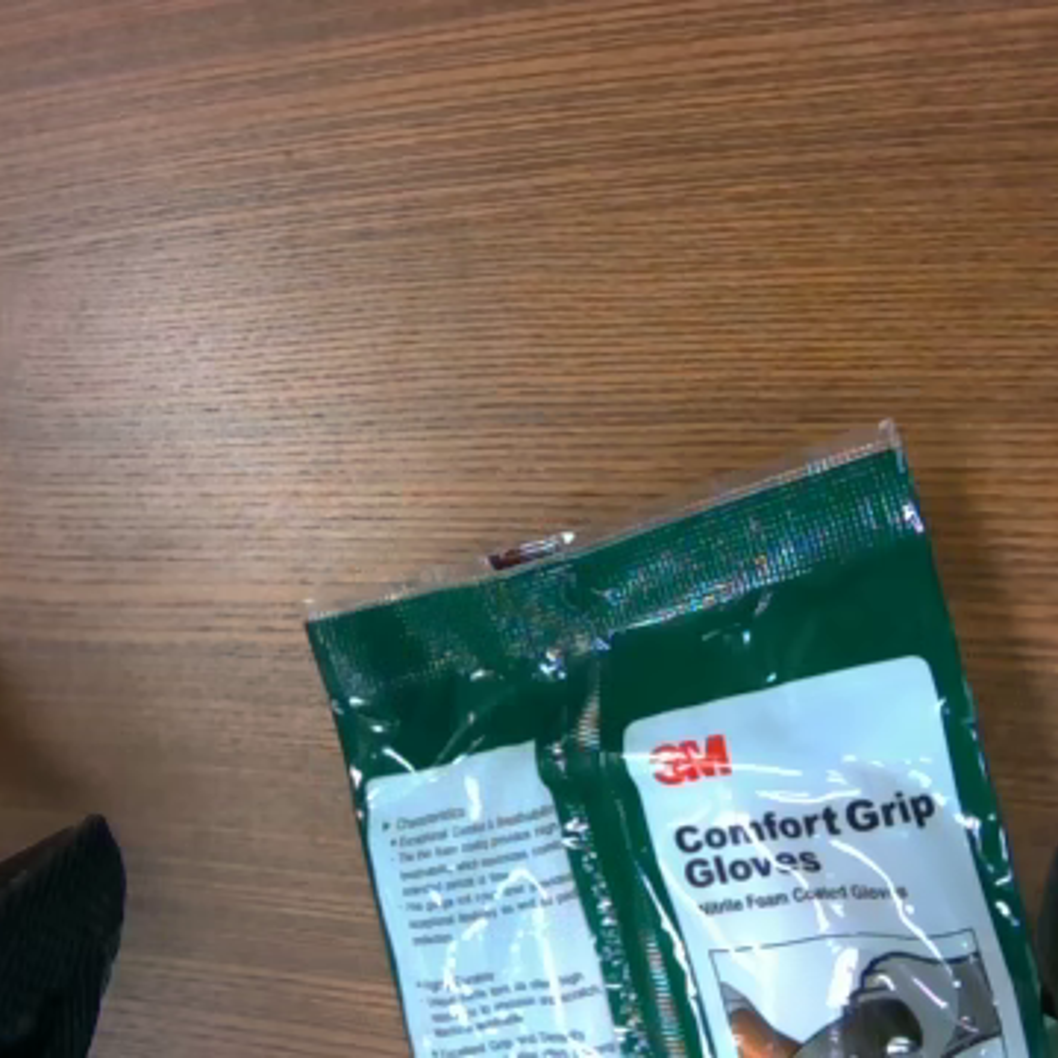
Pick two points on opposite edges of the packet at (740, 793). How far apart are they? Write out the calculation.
Real span ≈ 13.1 cm
Opposite edges: (374, 885), (976, 735)
Apparent span = √((976 − 374)² + (885 − 735)²) = 620 px
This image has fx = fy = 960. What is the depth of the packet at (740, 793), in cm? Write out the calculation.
Depth = focal length × real span ÷ apparent span = 960 × 13.1 ÷ 620 = 20.3 cm
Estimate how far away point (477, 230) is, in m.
0.229
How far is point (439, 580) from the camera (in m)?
0.226
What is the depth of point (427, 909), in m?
0.207
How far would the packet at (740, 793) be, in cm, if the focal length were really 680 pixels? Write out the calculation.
Depth = focal length × real span ÷ apparent span = 680 × 13.1 ÷ 620 = 14.4 cm
